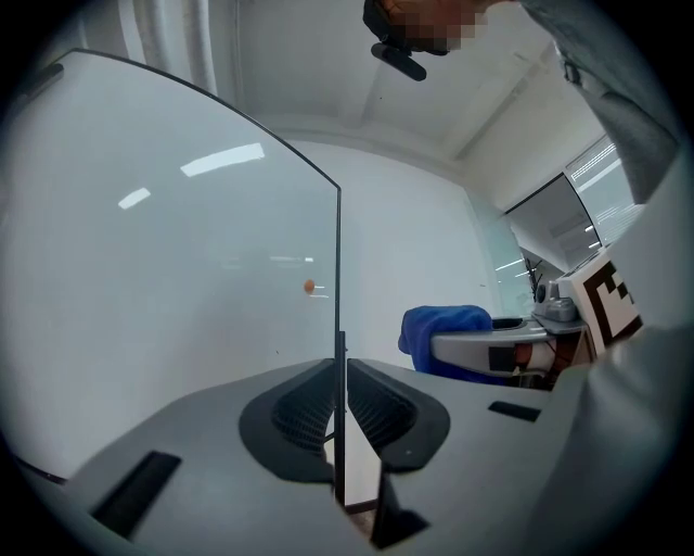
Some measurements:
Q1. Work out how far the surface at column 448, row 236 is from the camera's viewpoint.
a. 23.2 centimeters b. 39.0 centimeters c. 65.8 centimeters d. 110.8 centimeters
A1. d

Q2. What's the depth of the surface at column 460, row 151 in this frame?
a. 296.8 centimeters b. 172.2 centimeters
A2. b

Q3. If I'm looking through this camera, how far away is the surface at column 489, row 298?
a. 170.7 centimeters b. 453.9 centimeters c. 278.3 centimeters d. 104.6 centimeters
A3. d

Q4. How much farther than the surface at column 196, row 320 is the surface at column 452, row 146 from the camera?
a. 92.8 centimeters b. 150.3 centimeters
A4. b

